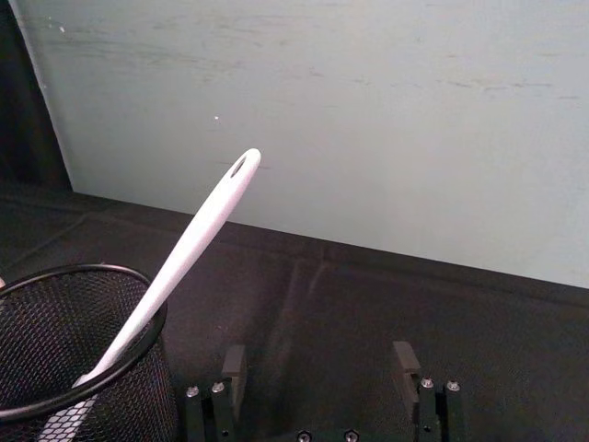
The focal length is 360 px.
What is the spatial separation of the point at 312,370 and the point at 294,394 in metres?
0.02

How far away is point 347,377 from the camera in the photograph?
0.27m

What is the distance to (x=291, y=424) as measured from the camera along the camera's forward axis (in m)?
0.24

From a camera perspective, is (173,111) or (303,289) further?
(173,111)

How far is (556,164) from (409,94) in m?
0.26

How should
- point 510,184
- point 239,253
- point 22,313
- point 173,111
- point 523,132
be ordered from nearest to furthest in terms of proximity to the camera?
point 22,313
point 239,253
point 523,132
point 510,184
point 173,111

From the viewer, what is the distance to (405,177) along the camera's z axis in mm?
663

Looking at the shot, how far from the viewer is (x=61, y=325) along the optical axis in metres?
0.20

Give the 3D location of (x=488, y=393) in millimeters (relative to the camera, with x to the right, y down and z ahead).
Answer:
(140, 124, 259)

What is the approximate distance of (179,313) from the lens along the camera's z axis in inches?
12.31

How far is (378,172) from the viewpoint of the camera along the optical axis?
26.46 inches

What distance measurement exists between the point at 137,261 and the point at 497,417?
1.099 feet

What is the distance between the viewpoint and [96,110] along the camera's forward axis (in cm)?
77.4

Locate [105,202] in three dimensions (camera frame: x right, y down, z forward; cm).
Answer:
(-23.9, -2.5, 45.6)

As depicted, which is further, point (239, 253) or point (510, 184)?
point (510, 184)

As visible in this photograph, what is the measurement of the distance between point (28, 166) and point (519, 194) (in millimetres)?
1007

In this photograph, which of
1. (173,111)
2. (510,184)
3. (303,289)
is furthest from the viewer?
(173,111)

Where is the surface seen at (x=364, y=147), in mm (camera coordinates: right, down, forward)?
(128, -133, 656)

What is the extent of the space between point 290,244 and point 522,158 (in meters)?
0.45

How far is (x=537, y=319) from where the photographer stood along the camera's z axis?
0.32 m

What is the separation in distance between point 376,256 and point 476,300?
103 millimetres

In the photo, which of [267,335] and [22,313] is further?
[267,335]

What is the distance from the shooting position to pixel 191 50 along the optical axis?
656mm
